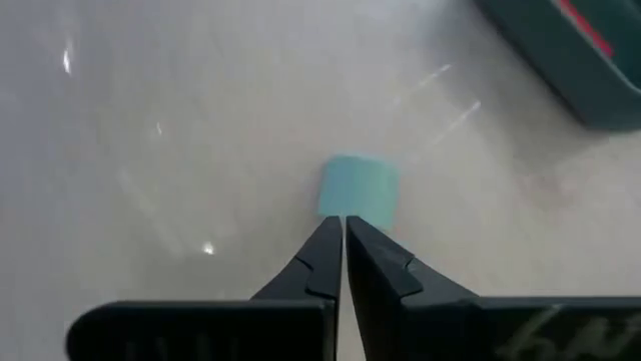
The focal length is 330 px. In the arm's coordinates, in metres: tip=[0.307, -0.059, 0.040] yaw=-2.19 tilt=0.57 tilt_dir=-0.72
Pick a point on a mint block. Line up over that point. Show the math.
Mint block: pixel (359, 188)
Going straight down, the gripper lands at: (332, 236)
Offset right in the image ≈ 0.013 m
Offset up in the image ≈ 0.024 m
Image right, in the arm's axes = (cos(yaw), sin(yaw)) = (cos(-2.19), sin(-2.19)) = (-0.580, -0.814)
Image up, in the arm's axes = (-sin(yaw), cos(yaw)) = (0.814, -0.580)
Move = offset right × image right + offset up × image up = 0.013 × (-0.580, -0.814) + 0.024 × (0.814, -0.580) = (0.012, -0.025) m
Goal = tip + move = (0.307, -0.059) + (0.012, -0.025) = (0.319, -0.084) m
Distance to move = √(0.012² + (-0.025)²) = 0.028 m
Lined up before the move (within 0.02 m)? 0.028 ≥ 0.02, so no
